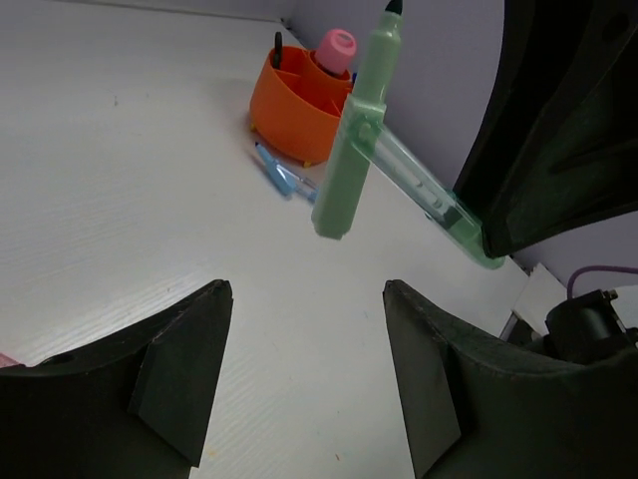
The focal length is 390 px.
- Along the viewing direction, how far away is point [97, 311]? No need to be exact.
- Roughly 296 mm
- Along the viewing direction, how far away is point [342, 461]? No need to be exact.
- Roughly 323 mm
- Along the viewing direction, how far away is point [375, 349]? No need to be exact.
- Roughly 410 mm
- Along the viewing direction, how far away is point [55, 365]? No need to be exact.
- Roughly 68 mm
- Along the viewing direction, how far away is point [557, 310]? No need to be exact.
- Roughly 428 mm
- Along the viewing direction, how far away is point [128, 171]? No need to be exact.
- Roughly 387 mm
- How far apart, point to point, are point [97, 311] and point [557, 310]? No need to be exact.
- Roughly 453 mm
